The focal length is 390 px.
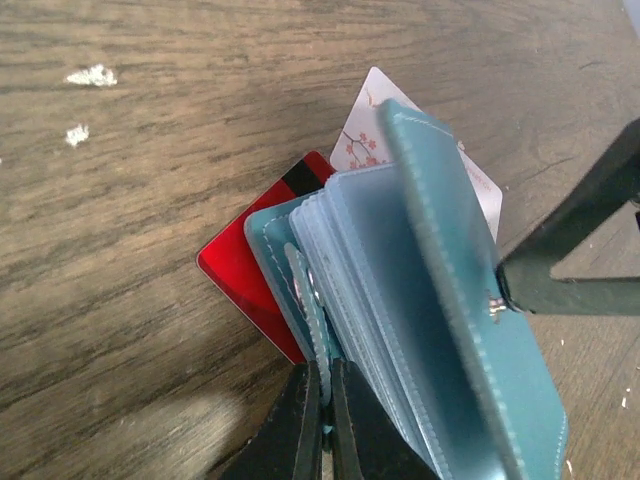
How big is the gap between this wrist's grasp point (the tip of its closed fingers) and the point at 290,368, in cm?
1.1

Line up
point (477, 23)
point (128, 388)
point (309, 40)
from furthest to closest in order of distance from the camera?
1. point (477, 23)
2. point (309, 40)
3. point (128, 388)

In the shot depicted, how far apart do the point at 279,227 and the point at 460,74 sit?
142 mm

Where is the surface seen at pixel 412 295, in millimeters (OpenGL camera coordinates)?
(23, -14, -102)

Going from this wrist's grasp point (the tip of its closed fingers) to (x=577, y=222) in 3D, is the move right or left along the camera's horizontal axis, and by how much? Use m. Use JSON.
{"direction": "right", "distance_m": 0.071}

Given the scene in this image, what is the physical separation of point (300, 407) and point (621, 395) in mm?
216

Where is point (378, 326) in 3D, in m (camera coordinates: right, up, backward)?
(0.013, -0.020, -0.094)

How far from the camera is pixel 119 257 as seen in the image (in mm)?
85

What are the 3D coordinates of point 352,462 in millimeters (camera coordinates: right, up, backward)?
(4, -31, -55)

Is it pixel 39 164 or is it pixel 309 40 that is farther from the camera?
pixel 309 40

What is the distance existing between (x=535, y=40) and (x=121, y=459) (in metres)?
0.312

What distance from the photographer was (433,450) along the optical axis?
0.094m

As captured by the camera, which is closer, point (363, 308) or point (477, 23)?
point (363, 308)

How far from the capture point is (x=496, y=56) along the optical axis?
0.218m

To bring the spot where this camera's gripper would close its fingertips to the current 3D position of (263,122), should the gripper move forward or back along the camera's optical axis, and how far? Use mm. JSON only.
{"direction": "forward", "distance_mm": 20}

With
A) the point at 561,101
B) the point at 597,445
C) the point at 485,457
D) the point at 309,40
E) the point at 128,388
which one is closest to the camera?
the point at 128,388

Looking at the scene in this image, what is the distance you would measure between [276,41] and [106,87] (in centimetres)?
5.7

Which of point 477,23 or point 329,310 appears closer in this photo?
point 329,310

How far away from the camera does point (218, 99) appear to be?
108mm

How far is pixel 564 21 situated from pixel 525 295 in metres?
0.299

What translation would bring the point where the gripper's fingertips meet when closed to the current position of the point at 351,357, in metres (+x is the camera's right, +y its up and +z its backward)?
(0.006, 0.006, -0.002)

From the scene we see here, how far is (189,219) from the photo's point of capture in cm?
9.5

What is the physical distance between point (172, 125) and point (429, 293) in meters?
0.081

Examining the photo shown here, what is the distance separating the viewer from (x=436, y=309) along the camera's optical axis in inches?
4.28

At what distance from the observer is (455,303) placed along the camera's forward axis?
8.8cm

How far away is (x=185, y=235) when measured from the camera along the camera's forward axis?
9.4 centimetres

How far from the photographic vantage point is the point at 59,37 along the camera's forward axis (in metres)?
0.088
